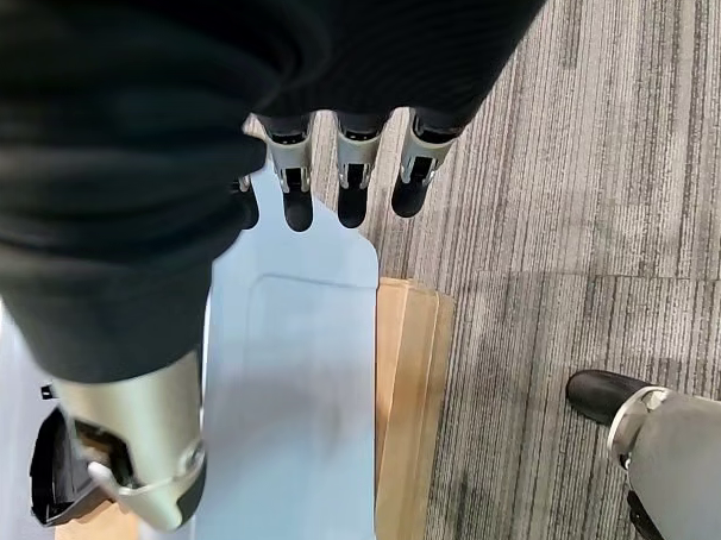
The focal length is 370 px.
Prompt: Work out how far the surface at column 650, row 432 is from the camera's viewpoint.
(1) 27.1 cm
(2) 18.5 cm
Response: 1

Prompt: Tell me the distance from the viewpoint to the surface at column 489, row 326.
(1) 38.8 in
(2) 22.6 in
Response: 2

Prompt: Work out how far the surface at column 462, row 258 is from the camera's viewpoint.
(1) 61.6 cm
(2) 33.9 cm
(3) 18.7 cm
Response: 1

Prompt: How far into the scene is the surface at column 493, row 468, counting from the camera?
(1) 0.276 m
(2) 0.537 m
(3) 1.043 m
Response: 2

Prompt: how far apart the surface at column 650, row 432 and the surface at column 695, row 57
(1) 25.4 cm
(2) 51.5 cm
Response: 2

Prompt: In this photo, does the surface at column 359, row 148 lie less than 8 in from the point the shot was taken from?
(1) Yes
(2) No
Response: 1

